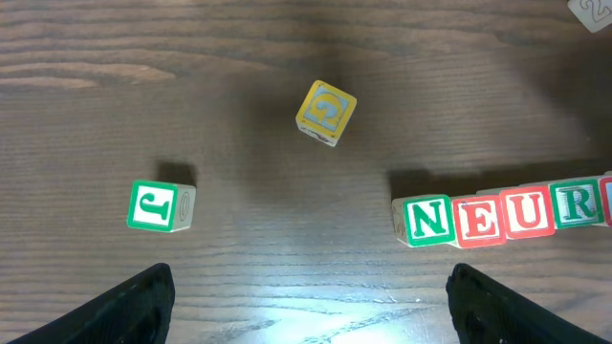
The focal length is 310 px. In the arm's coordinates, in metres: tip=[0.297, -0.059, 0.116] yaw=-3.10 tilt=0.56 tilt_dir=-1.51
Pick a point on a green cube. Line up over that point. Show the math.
Green cube: at (160, 206)
Where the gripper would land: (309, 237)
Gap right in the image ≈ -0.094 m
Gap up in the image ≈ 0.021 m
Image right, in the arm's axes = (cos(yaw), sin(yaw)) = (cos(-3.10), sin(-3.10)) = (-0.999, -0.042)
Image up, in the arm's axes = (-sin(yaw), cos(yaw)) = (0.042, -0.999)
Move = gap right × image right + gap up × image up = -0.094 × (-0.999, -0.042) + 0.021 × (0.042, -0.999) = (0.095, -0.017) m
Goal = tip + move = (0.297, -0.059) + (0.095, -0.017) = (0.392, -0.076) m
Length of the move = √(0.095² + (-0.017)²) = 0.097 m
Already lined up (within 0.02 m)? 0.097 ≥ 0.02, so no
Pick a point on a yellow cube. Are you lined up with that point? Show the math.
Yellow cube: at (326, 113)
Where the gripper would land: (309, 237)
Gap right in the image ≈ 0.010 m
Gap up in the image ≈ 0.081 m
Image right, in the arm's axes = (cos(yaw), sin(yaw)) = (cos(-3.10), sin(-3.10)) = (-0.999, -0.042)
Image up, in the arm's axes = (-sin(yaw), cos(yaw)) = (0.042, -0.999)
Move = gap right × image right + gap up × image up = 0.010 × (-0.999, -0.042) + 0.081 × (0.042, -0.999) = (-0.007, -0.081) m
Goal = tip + move = (0.297, -0.059) + (-0.007, -0.081) = (0.290, -0.140) m
Length of the move = √((-0.007)² + (-0.081)²) = 0.081 m
Lined up (within 0.02 m)? 0.081 ≥ 0.02, so no
